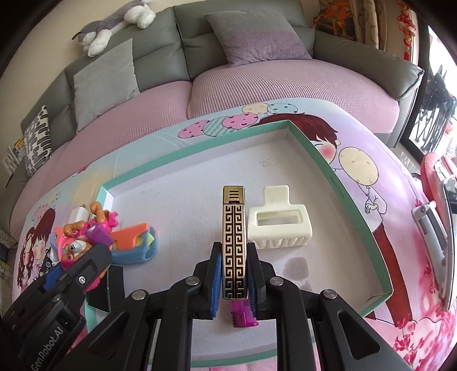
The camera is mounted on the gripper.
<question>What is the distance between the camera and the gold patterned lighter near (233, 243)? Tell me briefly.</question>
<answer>The z-distance from the camera to the gold patterned lighter near (233, 243) is 111 millimetres.</answer>
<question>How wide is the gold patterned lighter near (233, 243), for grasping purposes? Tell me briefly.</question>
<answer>The physical width of the gold patterned lighter near (233, 243) comes out to 15 millimetres.</answer>
